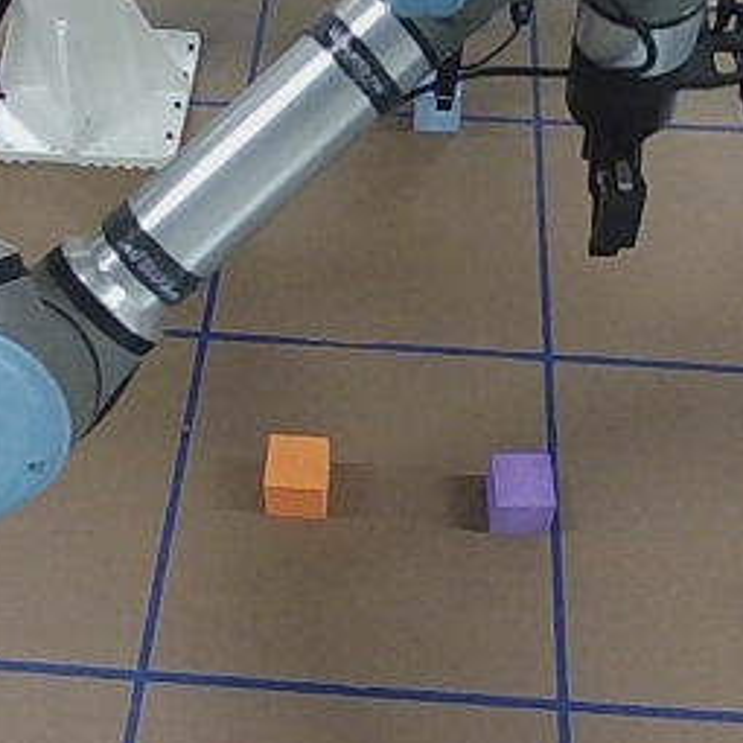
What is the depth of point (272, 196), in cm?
71.5
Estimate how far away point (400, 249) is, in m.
1.323
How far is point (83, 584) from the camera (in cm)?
107.0
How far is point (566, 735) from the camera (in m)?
0.985
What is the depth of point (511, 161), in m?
1.414
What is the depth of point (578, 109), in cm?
70.6
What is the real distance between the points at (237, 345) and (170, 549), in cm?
26.1
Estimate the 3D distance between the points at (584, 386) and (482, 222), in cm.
26.3
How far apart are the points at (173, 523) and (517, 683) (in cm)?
37.9
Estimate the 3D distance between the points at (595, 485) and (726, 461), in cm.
14.8
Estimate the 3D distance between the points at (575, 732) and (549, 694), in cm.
4.1
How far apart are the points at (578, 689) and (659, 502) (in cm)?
22.7
